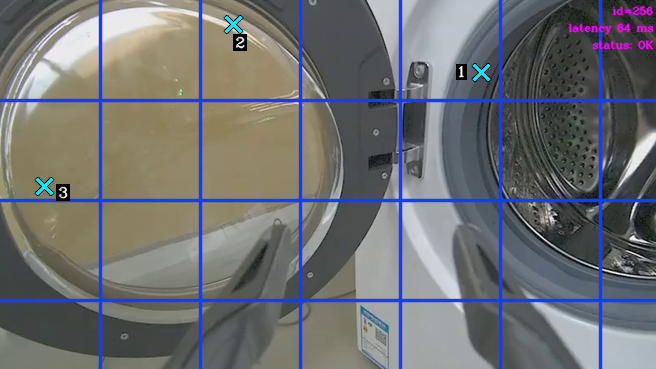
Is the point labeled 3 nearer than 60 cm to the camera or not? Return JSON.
{"value": true}
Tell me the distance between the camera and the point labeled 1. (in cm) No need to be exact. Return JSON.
{"value_cm": 41}
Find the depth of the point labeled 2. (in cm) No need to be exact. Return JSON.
{"value_cm": 36}
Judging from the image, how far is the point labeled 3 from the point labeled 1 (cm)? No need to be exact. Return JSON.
{"value_cm": 41}
